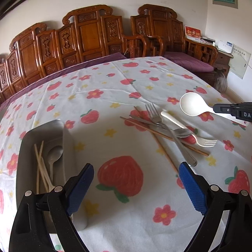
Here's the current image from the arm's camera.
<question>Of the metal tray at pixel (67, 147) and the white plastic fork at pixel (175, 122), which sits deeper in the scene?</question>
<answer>The white plastic fork</answer>
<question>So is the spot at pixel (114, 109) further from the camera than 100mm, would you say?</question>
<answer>Yep</answer>
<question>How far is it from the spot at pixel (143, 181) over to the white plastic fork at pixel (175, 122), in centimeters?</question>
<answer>About 15.4cm</answer>
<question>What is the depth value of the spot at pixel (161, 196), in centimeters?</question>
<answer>About 16.0cm</answer>
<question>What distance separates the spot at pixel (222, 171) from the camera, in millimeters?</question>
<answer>About 167mm</answer>
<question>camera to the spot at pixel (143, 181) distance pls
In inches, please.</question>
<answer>About 7.1in</answer>
